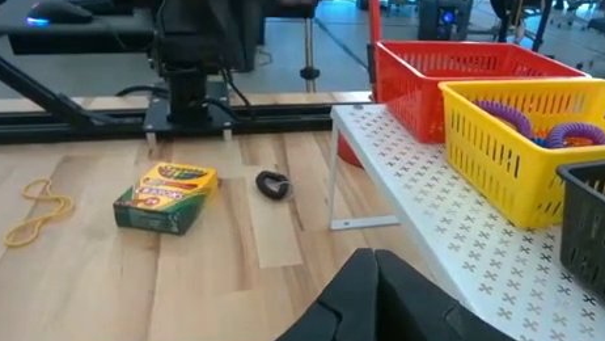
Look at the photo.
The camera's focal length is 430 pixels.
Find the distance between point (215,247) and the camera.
43.2 centimeters from the camera.

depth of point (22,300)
It's 36.6 centimeters away.

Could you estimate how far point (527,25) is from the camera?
About 431.9 centimeters from the camera.

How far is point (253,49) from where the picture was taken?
34.9 centimeters from the camera.

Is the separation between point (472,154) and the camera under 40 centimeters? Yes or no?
yes

